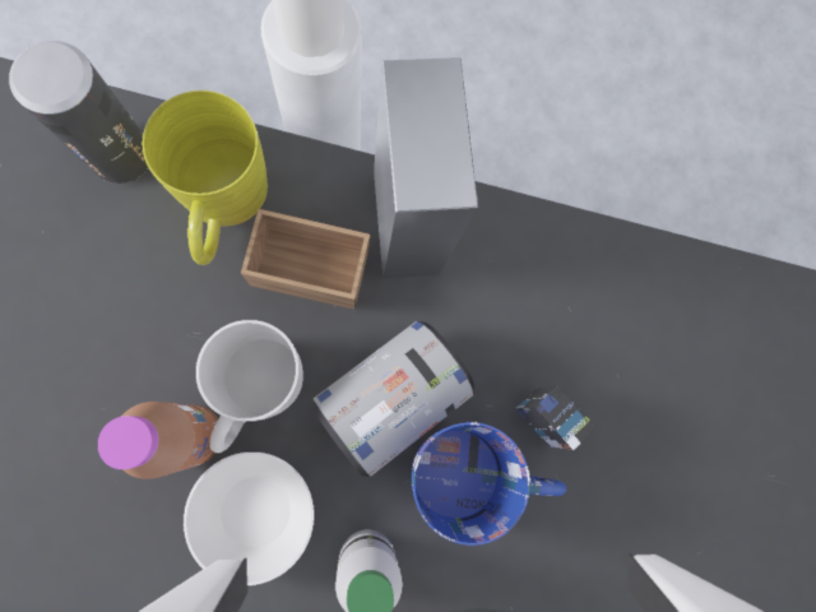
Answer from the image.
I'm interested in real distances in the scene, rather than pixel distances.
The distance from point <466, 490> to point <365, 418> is 12.3 cm.
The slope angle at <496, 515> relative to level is 85 deg.
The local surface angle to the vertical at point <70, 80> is 90 deg.
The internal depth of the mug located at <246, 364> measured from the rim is 7.5 cm.
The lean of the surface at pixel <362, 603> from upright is 90 deg.
